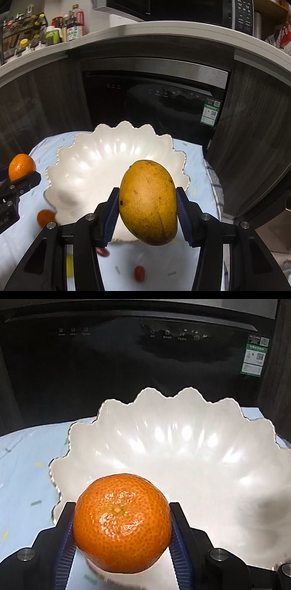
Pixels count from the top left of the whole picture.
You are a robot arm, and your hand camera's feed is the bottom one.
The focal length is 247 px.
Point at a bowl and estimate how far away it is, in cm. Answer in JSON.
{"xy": [205, 454], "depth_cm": 33.0}
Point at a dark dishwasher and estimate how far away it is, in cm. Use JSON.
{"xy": [133, 345], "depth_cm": 45.3}
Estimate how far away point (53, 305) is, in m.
0.421
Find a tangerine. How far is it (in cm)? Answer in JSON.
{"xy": [121, 522], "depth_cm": 8.8}
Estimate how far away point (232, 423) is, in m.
0.319
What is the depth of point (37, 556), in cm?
7.1
